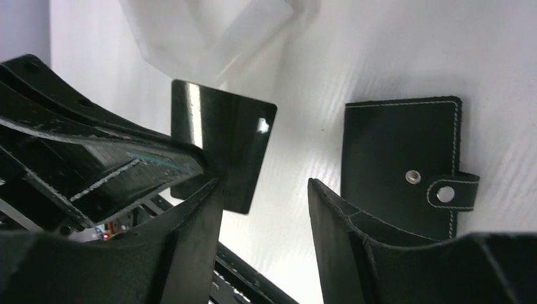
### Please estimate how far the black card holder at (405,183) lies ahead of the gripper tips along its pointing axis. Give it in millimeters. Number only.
19

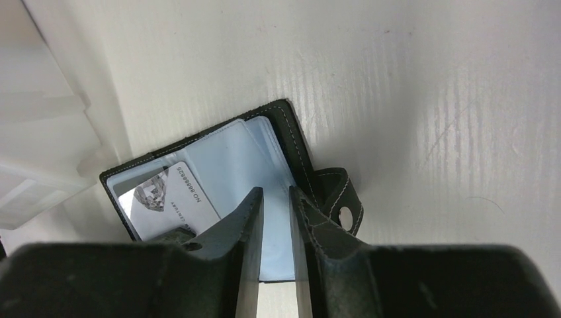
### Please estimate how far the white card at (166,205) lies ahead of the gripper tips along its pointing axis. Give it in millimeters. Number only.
11

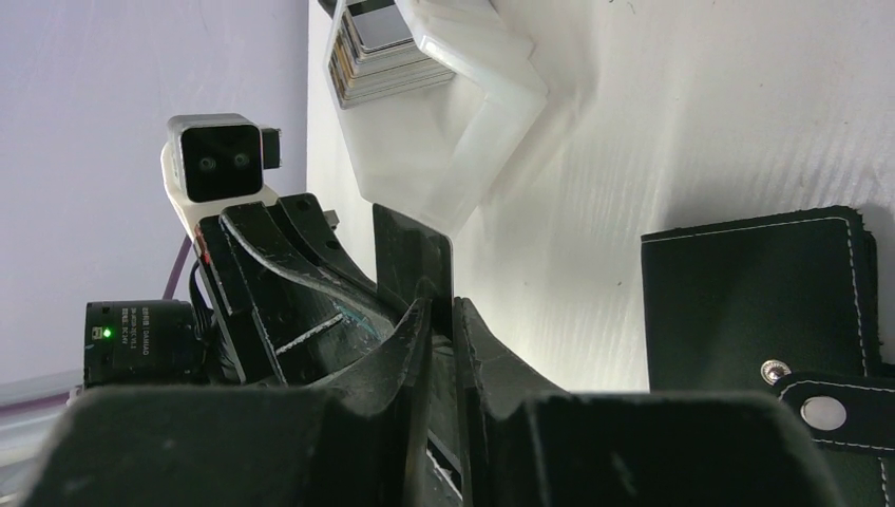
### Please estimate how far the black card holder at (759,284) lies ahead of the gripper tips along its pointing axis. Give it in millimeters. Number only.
7

